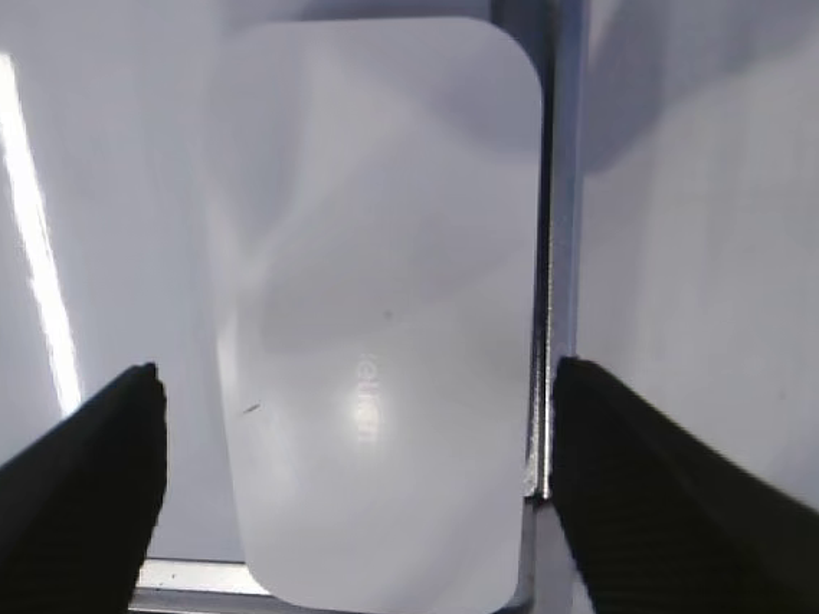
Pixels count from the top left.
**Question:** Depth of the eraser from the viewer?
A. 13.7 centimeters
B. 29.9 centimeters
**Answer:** A. 13.7 centimeters

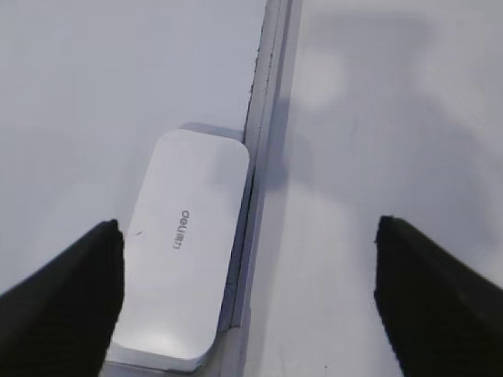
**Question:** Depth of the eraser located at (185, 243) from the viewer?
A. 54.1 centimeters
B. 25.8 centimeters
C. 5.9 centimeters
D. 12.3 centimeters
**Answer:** B. 25.8 centimeters

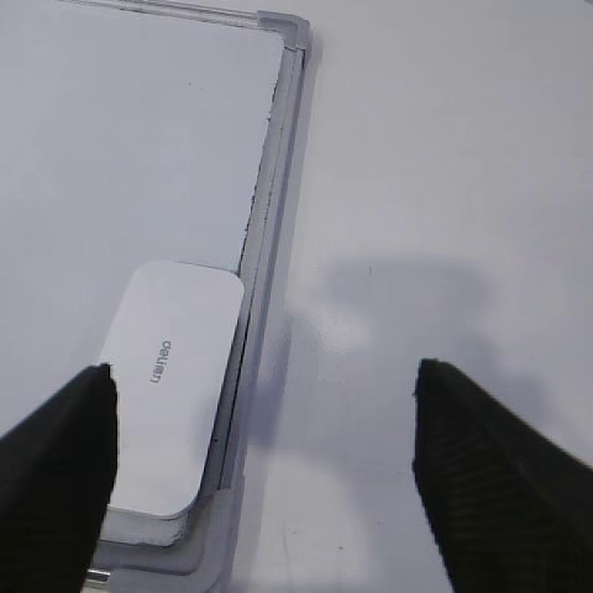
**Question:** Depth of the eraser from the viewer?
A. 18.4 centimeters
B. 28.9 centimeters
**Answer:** B. 28.9 centimeters

